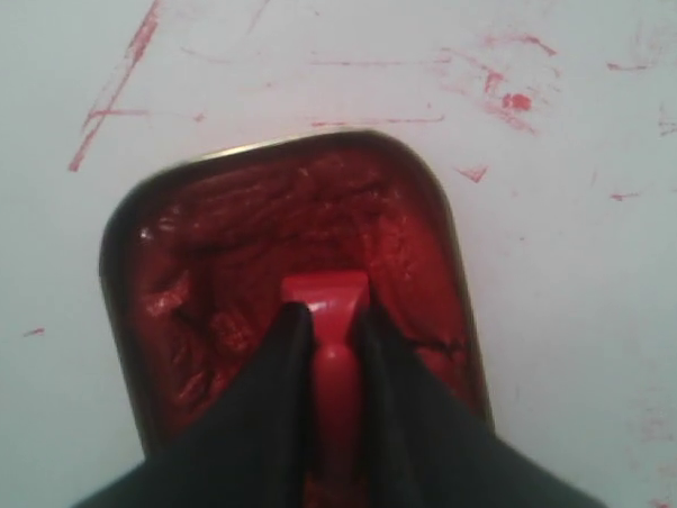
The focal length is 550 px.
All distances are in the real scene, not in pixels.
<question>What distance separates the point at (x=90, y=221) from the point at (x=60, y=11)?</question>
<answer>Measured point to point, the point at (x=90, y=221) and the point at (x=60, y=11) are 5.5 cm apart.</answer>
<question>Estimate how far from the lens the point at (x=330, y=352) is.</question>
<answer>Relative to the camera, the point at (x=330, y=352) sits at a depth of 10.4 cm.</answer>
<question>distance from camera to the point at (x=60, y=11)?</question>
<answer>The estimated depth of the point at (x=60, y=11) from the camera is 14.1 cm.</answer>
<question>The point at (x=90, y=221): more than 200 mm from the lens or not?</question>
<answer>no</answer>
